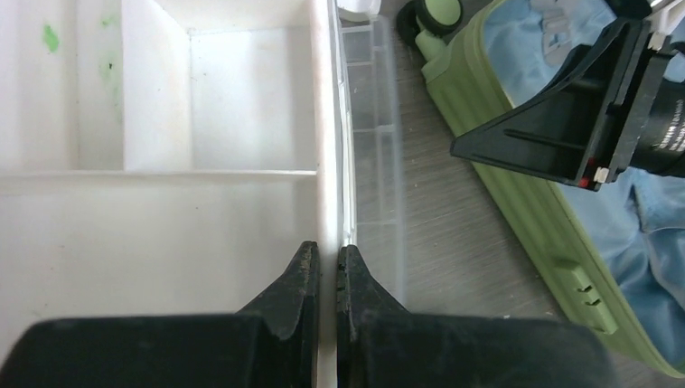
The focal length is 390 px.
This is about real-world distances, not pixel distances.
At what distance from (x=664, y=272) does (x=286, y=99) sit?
52.0 centimetres

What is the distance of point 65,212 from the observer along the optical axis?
179mm

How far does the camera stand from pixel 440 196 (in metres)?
0.451

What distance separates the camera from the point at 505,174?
401 millimetres

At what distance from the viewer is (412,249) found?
437 mm

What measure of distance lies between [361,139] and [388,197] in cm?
7.0

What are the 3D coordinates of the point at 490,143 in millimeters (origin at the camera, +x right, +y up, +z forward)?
(100, 34, 267)

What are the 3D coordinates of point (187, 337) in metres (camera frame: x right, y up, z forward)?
(-0.013, -0.012, 0.032)

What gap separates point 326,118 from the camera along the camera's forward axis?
0.441 feet

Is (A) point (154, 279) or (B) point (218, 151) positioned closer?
(A) point (154, 279)

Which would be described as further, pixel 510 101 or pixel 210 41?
pixel 510 101

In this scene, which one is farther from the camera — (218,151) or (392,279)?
(392,279)

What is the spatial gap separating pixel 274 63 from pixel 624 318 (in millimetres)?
397

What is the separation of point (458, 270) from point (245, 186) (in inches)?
13.23

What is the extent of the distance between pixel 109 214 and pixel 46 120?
0.070 m

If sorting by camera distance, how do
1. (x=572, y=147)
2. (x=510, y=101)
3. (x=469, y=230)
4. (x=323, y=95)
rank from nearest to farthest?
(x=323, y=95), (x=572, y=147), (x=510, y=101), (x=469, y=230)

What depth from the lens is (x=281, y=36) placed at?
21.2cm

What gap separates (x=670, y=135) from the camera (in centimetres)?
24.3

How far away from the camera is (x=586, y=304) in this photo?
15.57 inches

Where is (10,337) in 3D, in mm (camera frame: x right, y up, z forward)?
(-156, -67, 175)

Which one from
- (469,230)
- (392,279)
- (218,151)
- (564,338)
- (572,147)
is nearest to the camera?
(564,338)

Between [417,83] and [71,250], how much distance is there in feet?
1.234

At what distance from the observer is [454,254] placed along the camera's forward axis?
1.484 feet
